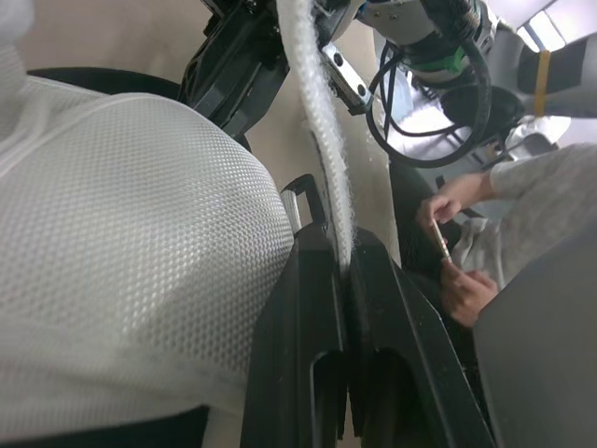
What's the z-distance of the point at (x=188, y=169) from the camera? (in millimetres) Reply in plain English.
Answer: The depth is 93 mm.
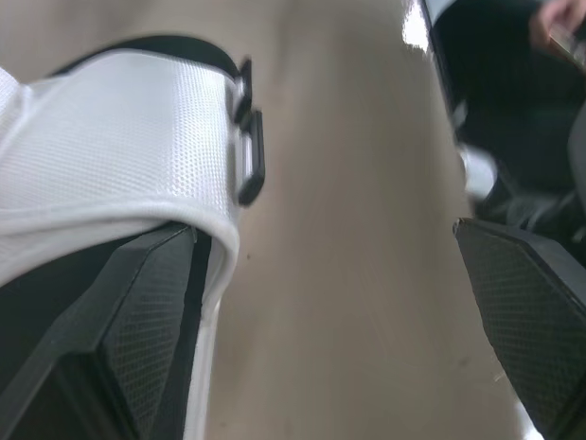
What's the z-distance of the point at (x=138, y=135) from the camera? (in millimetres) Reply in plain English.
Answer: The depth is 112 mm.
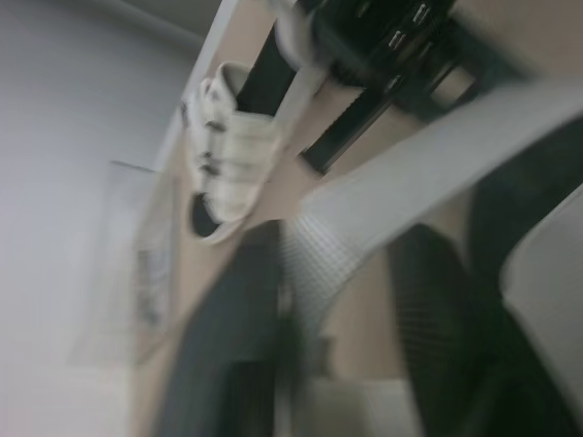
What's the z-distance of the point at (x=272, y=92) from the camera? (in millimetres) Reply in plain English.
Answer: The depth is 305 mm.
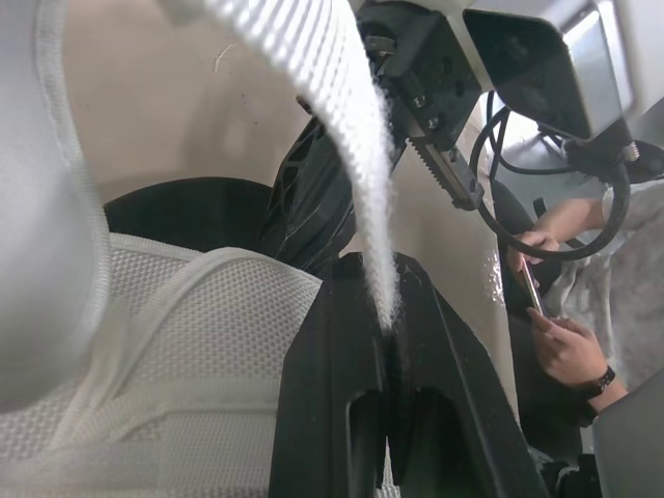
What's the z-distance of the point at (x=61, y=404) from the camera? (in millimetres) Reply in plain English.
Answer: The depth is 80 mm.
